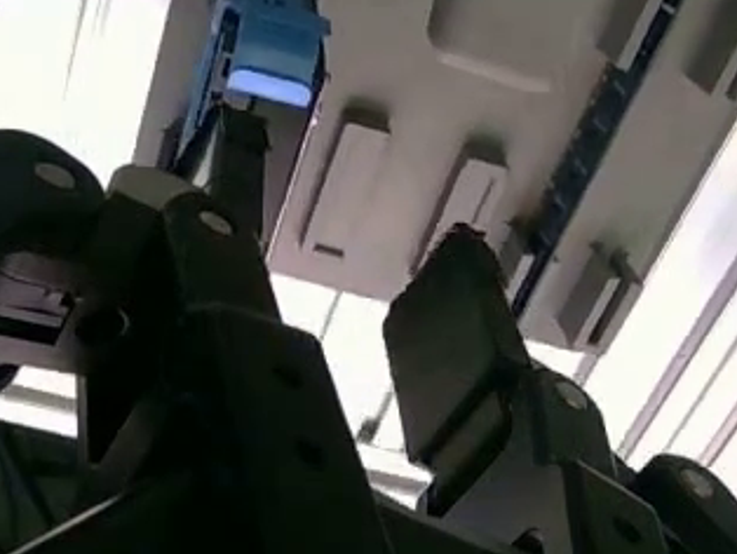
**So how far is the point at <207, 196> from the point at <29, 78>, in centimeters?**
The point at <207, 196> and the point at <29, 78> sit about 25.2cm from each other.

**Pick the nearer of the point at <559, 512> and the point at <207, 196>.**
Comparing the point at <559, 512> and the point at <207, 196>, the smaller distance from the camera belongs to the point at <559, 512>.

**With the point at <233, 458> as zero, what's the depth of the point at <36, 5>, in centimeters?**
Behind the point at <233, 458>, at a greater camera distance, sits the point at <36, 5>, by 24.8cm.

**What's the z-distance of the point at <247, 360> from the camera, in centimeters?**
Along the camera's viewing axis, the point at <247, 360> is 8.7cm out.

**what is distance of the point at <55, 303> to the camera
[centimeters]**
The photo places the point at <55, 303> at a depth of 10.2cm.

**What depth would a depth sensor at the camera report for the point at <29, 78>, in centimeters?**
The camera is separated from the point at <29, 78> by 33.8cm.

